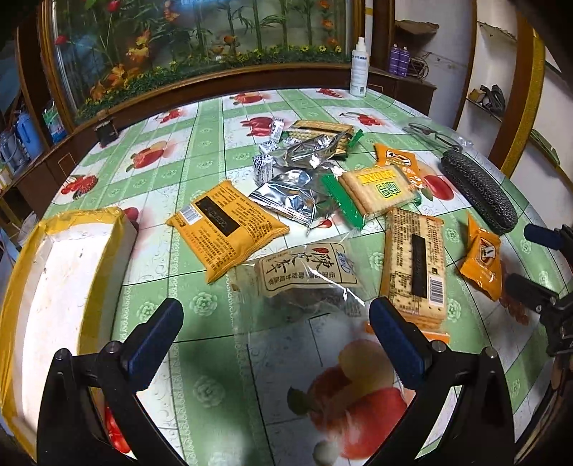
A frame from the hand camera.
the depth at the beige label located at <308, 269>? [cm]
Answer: About 12.7 cm.
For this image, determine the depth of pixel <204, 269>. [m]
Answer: Maybe 0.177 m.
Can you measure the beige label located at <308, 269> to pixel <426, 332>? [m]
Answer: Close to 0.100 m.
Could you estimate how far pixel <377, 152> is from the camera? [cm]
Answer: About 26.8 cm.
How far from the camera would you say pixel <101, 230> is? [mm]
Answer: 198 mm.
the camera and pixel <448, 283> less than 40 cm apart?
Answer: Yep.
